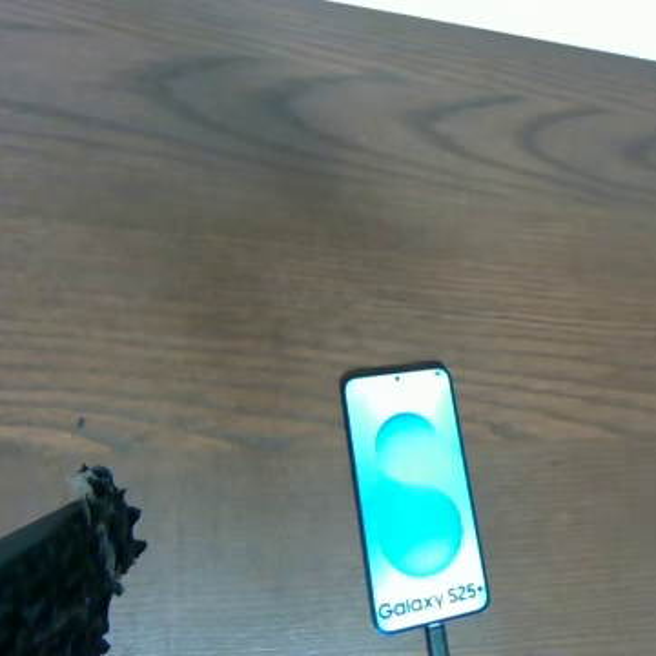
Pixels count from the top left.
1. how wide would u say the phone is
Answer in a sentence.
From the image, the width of the phone is estimated at 7.3 cm.
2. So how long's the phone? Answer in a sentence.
The span of the phone along its longest direction is 15.9 cm.
